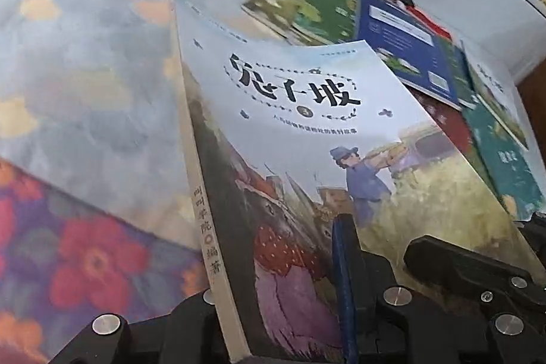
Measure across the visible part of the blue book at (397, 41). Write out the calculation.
Physical size: about 18.2 cm
Opposite edges: (359, 12), (456, 86)
Apparent size = sqrt((456 - 359)^2 + (86 - 12)^2) = 122 px
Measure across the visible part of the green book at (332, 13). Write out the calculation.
Physical size: about 8.3 cm
Opposite edges: (304, 0), (355, 24)
Apparent size = sqrt((355 - 304)^2 + (24 - 0)^2) = 56 px
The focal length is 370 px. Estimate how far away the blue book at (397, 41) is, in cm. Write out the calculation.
Depth = focal length * physical size / apparent size = 370 * 18.2 / 122 = 55.2 cm
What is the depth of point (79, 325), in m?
0.186
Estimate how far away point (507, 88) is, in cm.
72.5
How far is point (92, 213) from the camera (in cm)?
23.1
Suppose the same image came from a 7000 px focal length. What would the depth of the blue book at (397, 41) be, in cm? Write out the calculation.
Depth = focal length * physical size / apparent size = 7000 * 18.2 / 122 = 1044.3 cm
